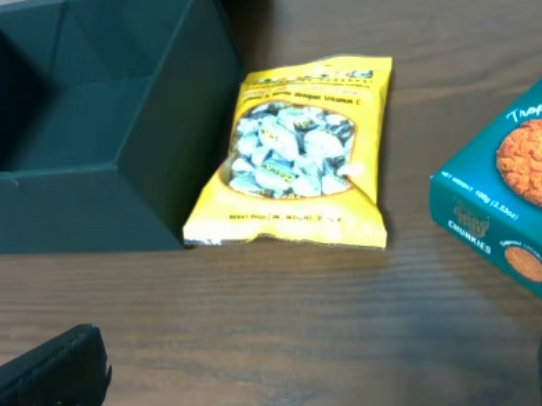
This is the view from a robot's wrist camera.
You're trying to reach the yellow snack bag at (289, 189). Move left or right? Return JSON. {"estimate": "left"}
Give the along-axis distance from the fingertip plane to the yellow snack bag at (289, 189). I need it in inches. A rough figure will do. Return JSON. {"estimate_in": 6}
